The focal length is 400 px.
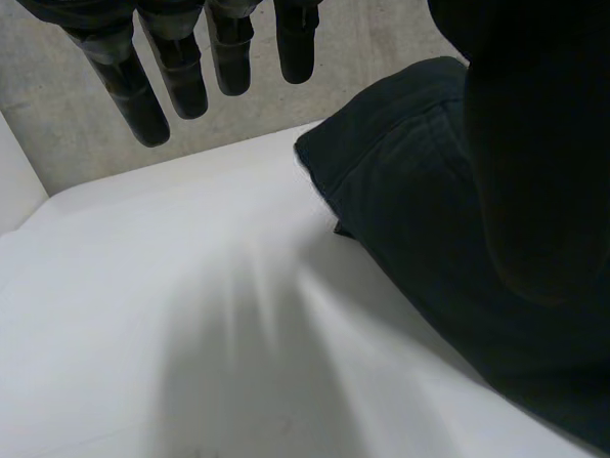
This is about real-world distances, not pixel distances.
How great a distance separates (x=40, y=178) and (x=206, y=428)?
0.626 m

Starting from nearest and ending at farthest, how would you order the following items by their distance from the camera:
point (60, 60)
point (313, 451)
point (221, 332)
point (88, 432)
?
point (313, 451) < point (88, 432) < point (221, 332) < point (60, 60)

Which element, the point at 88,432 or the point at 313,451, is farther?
the point at 88,432

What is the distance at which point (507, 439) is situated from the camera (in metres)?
0.155

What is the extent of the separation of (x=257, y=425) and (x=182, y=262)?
186mm

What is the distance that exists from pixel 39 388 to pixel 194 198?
27.4 cm

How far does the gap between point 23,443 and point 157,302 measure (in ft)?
0.365

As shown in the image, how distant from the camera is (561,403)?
15.9 centimetres

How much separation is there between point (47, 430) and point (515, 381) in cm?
23.4

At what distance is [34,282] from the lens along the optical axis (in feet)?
1.228

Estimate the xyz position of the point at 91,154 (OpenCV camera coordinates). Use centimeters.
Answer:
(-34.6, -12.1, 65.4)

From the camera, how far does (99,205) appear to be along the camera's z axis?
54.2 cm

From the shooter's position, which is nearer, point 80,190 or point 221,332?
point 221,332

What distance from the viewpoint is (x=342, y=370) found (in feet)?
0.666

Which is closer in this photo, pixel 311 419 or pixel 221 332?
pixel 311 419

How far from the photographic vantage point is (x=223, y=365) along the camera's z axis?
224mm

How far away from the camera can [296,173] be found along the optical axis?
0.473 meters

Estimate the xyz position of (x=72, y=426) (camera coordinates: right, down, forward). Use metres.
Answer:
(-0.122, 0.104, 0.209)

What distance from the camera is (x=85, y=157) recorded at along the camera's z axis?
2.145 feet

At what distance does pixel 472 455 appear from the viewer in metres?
0.152

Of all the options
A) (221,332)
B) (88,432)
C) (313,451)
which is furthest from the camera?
(221,332)

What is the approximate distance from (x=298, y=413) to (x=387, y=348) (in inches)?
2.23

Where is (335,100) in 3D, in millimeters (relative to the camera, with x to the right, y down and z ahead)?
(52, -220, 693)
